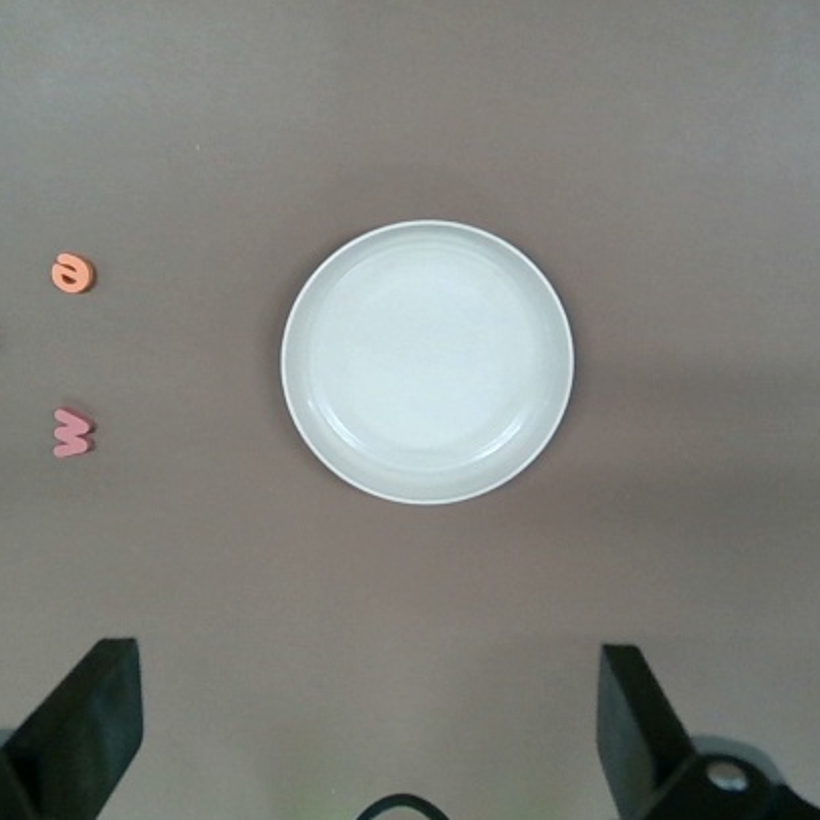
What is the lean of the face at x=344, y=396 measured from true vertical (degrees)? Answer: 81
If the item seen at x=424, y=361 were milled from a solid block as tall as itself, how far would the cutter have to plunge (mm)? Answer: 18
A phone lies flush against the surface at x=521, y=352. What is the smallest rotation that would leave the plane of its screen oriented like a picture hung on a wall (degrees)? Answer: 73
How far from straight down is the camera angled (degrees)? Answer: 16
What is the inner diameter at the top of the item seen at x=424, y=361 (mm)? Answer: 187
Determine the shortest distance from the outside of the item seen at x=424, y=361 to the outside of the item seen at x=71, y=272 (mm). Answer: 136
